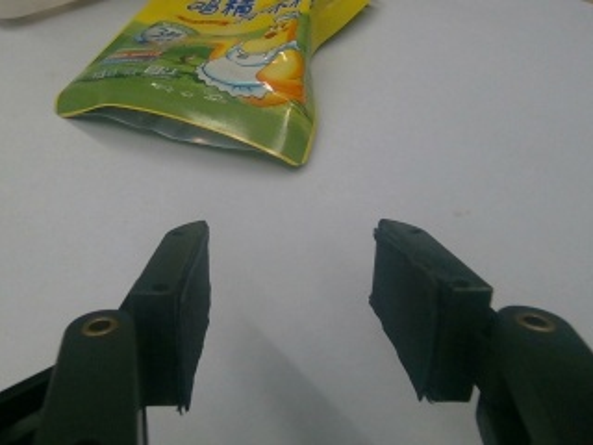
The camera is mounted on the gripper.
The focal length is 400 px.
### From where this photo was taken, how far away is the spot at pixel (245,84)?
19.3 cm

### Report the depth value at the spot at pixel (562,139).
22.0 cm

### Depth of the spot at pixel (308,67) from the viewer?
21.9 cm

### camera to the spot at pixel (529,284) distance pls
16.5 cm

